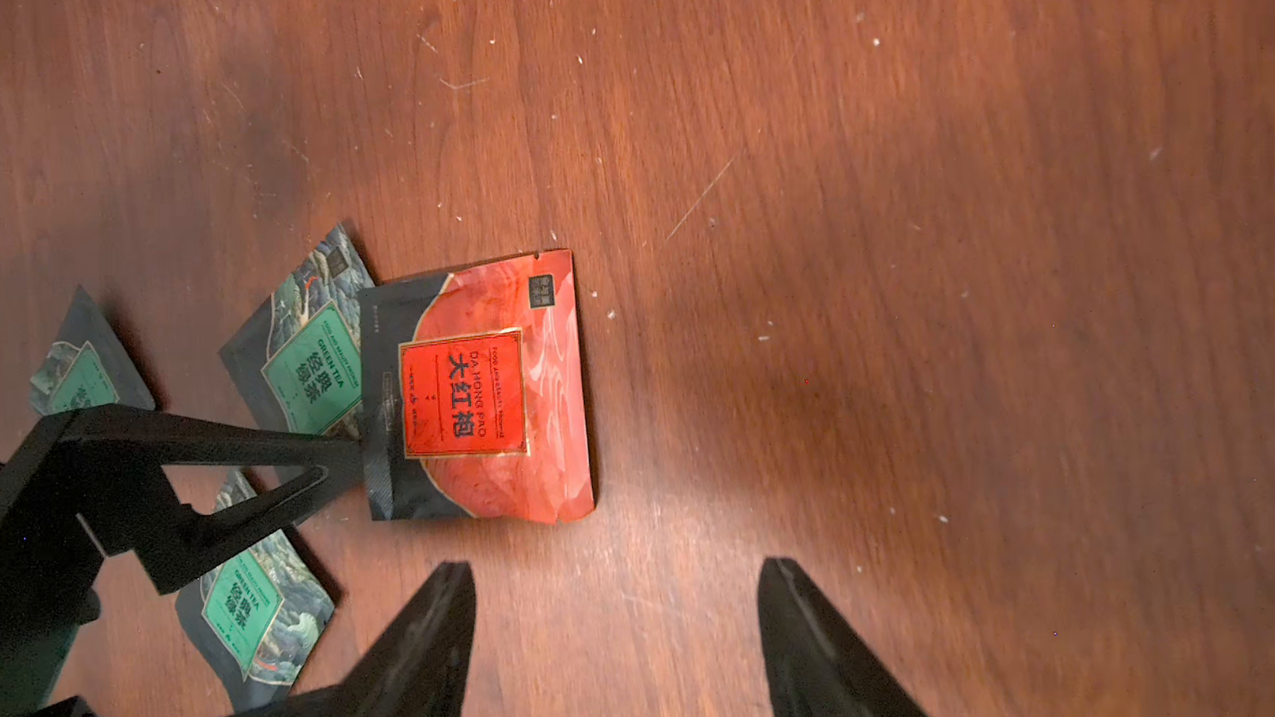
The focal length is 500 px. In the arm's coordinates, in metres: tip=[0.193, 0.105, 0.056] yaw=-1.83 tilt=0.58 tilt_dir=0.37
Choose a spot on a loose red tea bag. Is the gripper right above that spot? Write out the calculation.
Loose red tea bag: pixel (482, 388)
Going straight down, the gripper lands at: (687, 495)
Gap right in the image ≈ -0.069 m
Gap up in the image ≈ 0.025 m
Image right, in the arm's axes = (cos(yaw), sin(yaw)) = (cos(-1.83), sin(-1.83)) = (-0.256, -0.967)
Image up, in the arm's axes = (-sin(yaw), cos(yaw)) = (0.967, -0.256)
Move = gap right · image right + gap up · image up = -0.069 · (-0.256, -0.967) + 0.025 · (0.967, -0.256) = (0.042, 0.060) m
Goal = tip + move = (0.193, 0.105) + (0.042, 0.060) = (0.235, 0.165) m
Distance to move = √(0.042² + 0.060²) = 0.073 m
Lined up (within 0.02 m)? 0.073 ≥ 0.02, so no
